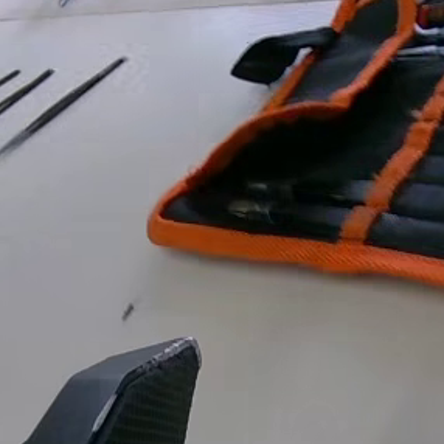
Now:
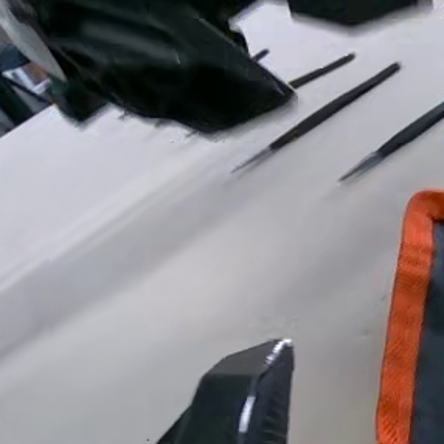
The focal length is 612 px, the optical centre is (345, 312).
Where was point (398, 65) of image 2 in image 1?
[51, 70]
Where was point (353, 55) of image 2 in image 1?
[18, 69]
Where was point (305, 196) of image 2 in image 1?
out of view
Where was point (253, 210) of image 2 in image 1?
out of view
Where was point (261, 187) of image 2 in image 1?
out of view
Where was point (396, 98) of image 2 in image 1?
[47, 93]
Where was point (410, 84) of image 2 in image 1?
[58, 81]
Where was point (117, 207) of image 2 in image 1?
out of view
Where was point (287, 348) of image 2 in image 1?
on the gripper
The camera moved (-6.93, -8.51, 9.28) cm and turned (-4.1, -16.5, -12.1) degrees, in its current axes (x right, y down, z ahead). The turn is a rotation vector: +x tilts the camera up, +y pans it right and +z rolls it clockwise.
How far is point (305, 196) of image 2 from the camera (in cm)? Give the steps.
In image 1: out of view, so can't triangulate
Depth ≈ 30.3 cm
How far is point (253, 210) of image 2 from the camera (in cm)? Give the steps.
In image 1: out of view, so can't triangulate
Depth ≈ 31.4 cm
